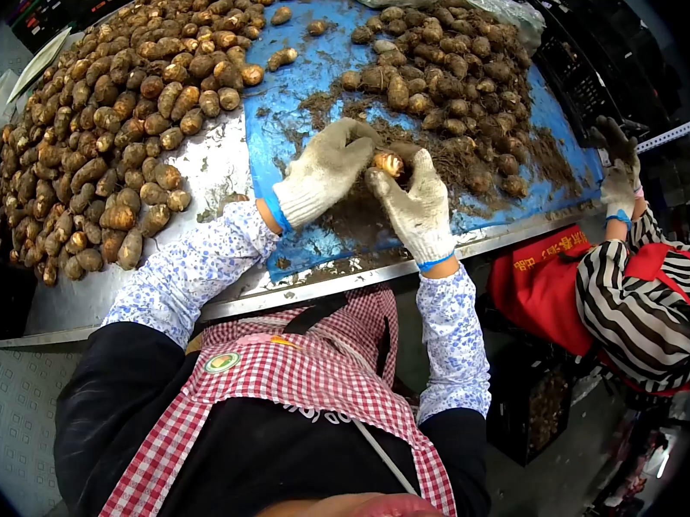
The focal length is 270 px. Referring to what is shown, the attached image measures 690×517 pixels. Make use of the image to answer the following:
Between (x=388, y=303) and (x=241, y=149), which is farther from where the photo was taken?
(x=388, y=303)

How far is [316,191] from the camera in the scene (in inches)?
10.00

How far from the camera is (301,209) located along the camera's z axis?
0.259 m

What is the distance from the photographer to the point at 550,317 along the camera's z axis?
19.31 inches

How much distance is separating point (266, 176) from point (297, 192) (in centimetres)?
16.0

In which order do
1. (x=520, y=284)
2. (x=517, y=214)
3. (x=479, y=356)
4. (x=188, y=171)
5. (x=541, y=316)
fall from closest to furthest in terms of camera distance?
1. (x=479, y=356)
2. (x=188, y=171)
3. (x=517, y=214)
4. (x=541, y=316)
5. (x=520, y=284)

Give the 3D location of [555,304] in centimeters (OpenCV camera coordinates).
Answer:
(50.7, 11.0, 48.3)

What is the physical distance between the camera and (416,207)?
0.882 feet

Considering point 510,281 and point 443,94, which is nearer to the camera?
point 443,94

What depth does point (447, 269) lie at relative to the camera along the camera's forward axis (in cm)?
29.5

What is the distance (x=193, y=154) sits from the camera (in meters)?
0.372

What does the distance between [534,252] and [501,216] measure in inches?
14.68

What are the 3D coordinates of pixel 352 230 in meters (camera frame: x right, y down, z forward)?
(0.011, -0.041, 0.391)

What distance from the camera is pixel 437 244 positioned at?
0.283m

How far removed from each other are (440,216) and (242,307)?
0.278 metres

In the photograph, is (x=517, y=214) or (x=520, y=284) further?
(x=520, y=284)

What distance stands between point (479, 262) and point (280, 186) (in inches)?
41.14

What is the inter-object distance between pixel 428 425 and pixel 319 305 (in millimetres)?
281

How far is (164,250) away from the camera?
0.805ft

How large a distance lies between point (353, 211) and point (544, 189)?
0.484m

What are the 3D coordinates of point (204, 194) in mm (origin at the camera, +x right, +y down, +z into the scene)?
(-219, -100, 366)

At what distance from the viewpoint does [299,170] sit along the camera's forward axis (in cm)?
25.7

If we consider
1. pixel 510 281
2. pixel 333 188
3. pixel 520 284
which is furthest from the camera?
pixel 510 281
